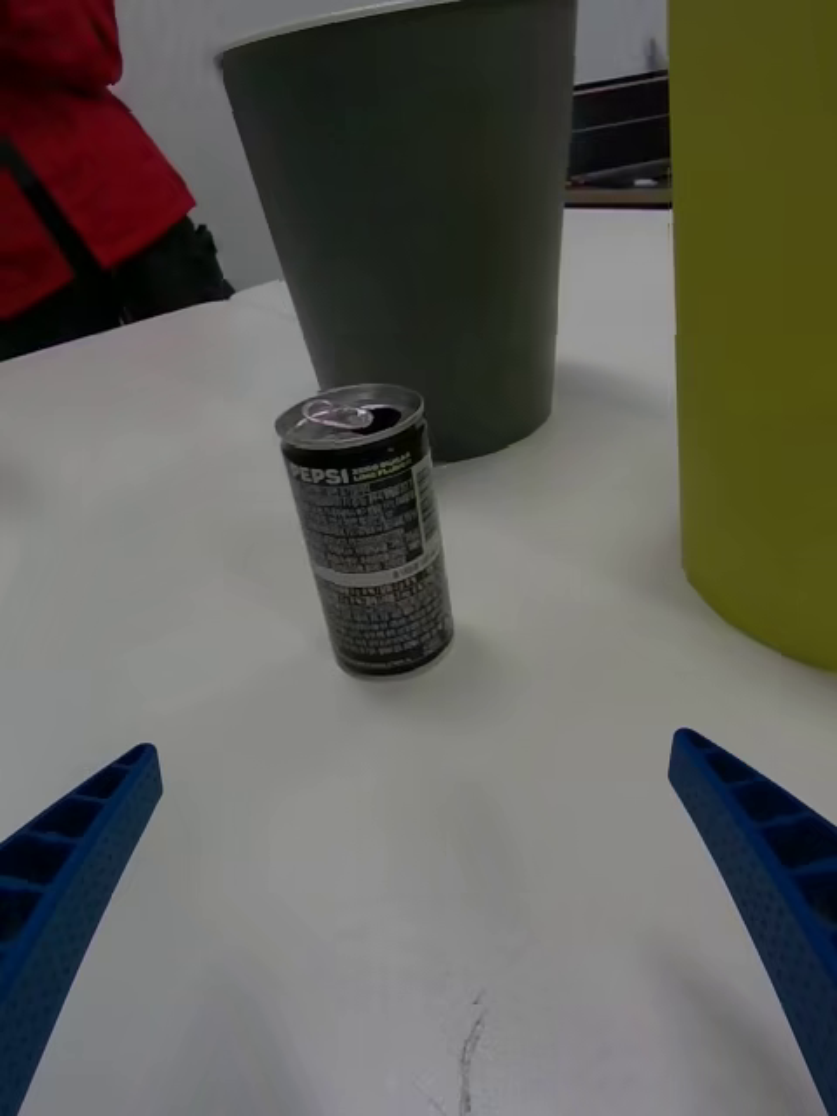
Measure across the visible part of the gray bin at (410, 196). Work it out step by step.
True span ≈ 16.7 cm
Opposite edges: (271, 230), (560, 230)
Span in pixels = 560 − 271 = 289 px
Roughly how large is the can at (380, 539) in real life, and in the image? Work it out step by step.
True span ≈ 11.1 cm
Opposite edges: (342, 388), (414, 669)
Span in pixels = √((414 − 342)² + (669 − 388)²) = 290 px
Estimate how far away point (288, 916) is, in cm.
19.2
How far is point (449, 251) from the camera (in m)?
0.358
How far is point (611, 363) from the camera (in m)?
0.534
